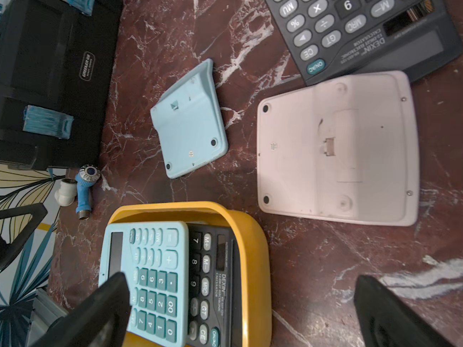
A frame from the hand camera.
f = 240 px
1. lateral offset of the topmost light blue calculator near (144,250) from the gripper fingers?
That's 11.9 cm to the left.
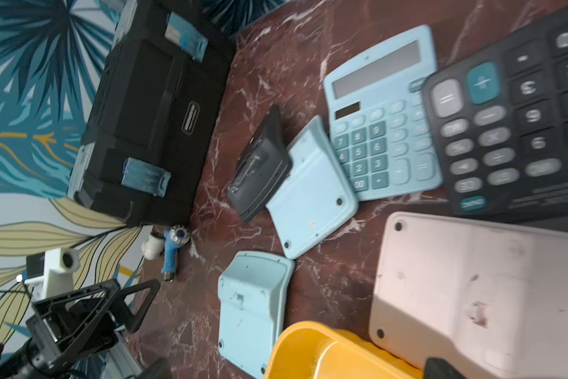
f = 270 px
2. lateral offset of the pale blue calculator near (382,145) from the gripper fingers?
That's 8.8 cm to the right.
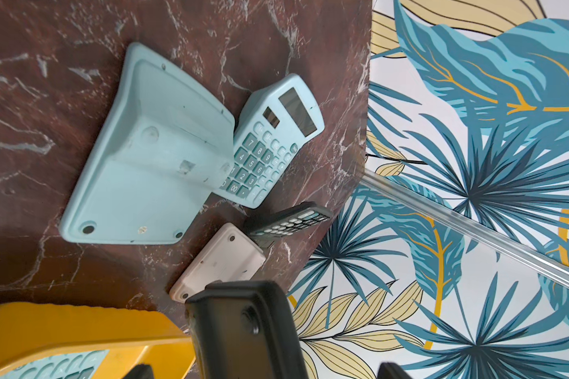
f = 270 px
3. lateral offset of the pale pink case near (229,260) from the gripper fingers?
That's 4.9 cm to the left.
